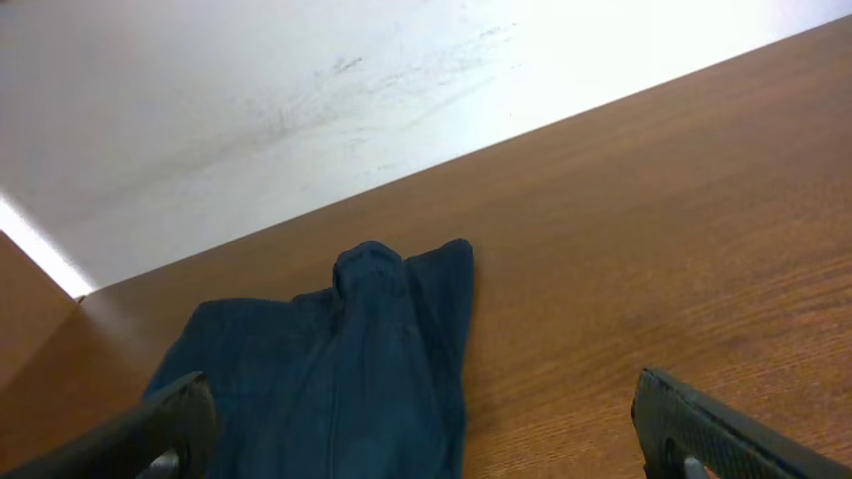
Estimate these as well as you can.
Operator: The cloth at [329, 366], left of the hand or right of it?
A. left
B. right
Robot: A
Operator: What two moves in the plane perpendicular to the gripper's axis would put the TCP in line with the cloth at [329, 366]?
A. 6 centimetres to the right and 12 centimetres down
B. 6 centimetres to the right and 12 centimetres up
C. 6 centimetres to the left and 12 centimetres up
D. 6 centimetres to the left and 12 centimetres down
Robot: D
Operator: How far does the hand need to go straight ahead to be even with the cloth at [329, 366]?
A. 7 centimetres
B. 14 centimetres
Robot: B
